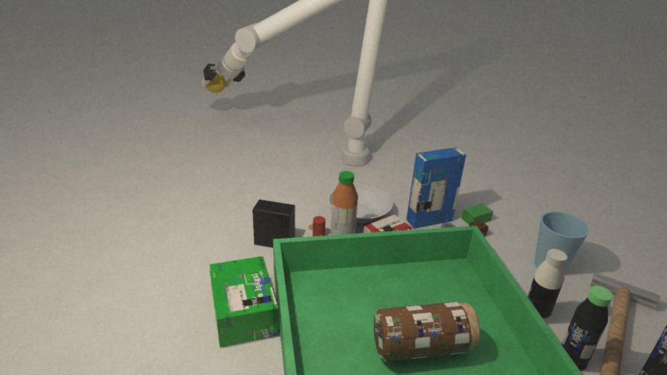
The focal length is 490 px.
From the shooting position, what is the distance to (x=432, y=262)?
3.208 feet

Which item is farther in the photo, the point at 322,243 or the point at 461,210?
the point at 461,210

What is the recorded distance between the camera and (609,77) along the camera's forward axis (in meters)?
2.107

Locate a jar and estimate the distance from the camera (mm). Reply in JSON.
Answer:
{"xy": [425, 330], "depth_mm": 731}

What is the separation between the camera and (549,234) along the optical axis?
0.922 m

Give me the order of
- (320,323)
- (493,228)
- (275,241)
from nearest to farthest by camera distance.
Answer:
(320,323) → (275,241) → (493,228)

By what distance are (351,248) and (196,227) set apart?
35.0cm

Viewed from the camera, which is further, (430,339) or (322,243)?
(322,243)

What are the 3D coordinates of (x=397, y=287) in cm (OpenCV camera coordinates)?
(11.8, 18.6, 91.0)

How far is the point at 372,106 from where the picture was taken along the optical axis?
5.557ft

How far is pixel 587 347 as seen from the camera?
740mm

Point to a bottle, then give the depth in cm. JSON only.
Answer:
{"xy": [587, 327], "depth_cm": 72.4}

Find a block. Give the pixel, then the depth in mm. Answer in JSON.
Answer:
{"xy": [477, 213], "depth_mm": 1092}

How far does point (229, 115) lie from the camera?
5.140 feet

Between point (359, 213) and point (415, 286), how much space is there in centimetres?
25.4

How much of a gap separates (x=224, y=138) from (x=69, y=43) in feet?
4.058

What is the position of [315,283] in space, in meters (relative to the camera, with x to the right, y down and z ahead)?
(-0.034, 0.178, 0.910)

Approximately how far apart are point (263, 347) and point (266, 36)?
2.348 ft

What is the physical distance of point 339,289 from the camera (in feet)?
2.946

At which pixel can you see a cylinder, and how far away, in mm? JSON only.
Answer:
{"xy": [318, 226], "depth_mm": 1011}

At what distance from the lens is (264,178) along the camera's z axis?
1238 millimetres
